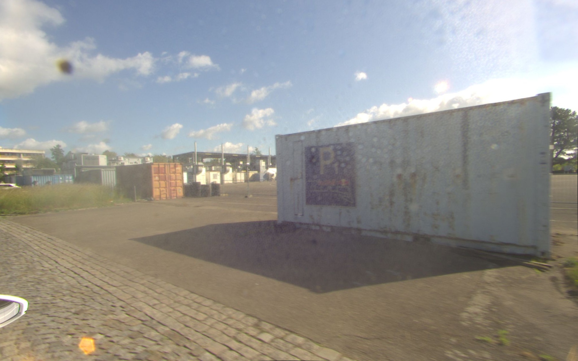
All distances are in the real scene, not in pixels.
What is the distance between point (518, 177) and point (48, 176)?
5338 cm

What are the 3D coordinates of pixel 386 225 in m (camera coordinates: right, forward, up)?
(2.17, 6.58, -0.84)

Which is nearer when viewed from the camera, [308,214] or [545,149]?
[545,149]

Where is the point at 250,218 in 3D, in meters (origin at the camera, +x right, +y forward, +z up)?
(-1.35, 10.32, -1.10)

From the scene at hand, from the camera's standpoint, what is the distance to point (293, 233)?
7.60m

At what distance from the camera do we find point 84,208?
16.5 meters

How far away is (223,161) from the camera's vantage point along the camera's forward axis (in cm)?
6910

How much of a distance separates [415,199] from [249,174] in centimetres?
7175

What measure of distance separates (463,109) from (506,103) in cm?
64

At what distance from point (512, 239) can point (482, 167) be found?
1.28 metres

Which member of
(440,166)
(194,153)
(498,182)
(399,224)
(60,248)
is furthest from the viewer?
(194,153)

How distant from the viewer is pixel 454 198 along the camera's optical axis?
5.70 m

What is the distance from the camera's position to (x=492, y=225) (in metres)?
5.28

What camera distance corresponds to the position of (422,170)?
604cm

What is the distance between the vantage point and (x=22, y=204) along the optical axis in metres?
15.9

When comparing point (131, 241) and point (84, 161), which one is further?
point (84, 161)

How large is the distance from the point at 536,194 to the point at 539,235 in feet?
2.12

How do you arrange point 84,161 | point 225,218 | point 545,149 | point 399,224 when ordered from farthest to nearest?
point 84,161 > point 225,218 > point 399,224 > point 545,149

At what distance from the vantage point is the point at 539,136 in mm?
4824

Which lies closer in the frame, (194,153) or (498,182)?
(498,182)

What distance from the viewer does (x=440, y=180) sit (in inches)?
231

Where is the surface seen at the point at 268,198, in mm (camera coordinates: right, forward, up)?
(-1313, 18635, -744)

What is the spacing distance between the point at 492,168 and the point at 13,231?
13.0 metres
